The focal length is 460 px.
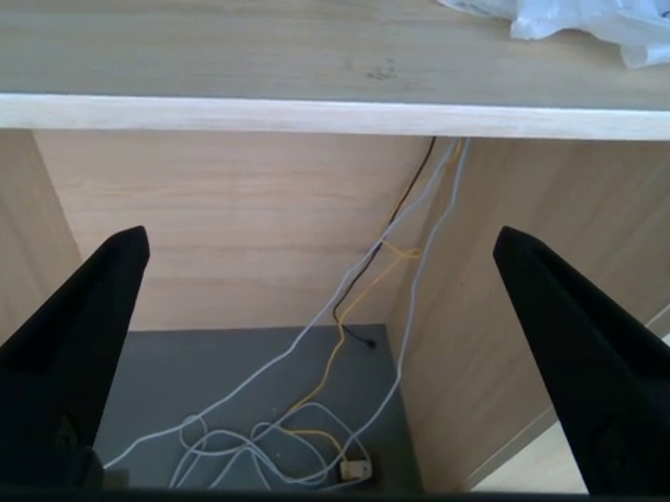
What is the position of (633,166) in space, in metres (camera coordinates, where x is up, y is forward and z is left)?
(0.087, 0.507, -0.308)

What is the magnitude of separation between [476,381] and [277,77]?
69.9 centimetres

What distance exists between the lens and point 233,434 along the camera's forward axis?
1.01 metres

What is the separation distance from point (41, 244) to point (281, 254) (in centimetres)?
47.0

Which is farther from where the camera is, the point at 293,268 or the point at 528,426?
the point at 293,268

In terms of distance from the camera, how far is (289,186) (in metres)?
0.88

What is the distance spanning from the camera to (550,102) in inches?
10.54

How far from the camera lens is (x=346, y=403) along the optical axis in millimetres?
1095

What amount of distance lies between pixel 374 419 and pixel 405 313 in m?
0.26

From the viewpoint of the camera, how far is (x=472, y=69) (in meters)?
0.27

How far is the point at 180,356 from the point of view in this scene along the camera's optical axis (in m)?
1.10

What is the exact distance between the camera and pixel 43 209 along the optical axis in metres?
0.75

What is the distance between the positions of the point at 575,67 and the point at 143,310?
104.0cm

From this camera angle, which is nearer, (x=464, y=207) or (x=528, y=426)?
(x=528, y=426)

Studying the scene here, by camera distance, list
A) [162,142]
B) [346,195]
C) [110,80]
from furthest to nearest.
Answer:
[346,195], [162,142], [110,80]

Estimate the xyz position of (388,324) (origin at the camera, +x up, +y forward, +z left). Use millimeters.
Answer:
(-195, 1212, -137)

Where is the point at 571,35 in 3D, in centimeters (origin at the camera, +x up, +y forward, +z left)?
(14.1, 31.7, -15.4)

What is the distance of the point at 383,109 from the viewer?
0.24m

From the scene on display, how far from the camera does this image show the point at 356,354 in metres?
1.17

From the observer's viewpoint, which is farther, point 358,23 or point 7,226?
point 7,226

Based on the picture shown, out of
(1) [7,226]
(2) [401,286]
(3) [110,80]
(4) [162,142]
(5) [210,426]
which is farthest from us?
(2) [401,286]

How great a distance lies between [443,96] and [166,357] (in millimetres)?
1029

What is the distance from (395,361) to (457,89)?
97.5 centimetres
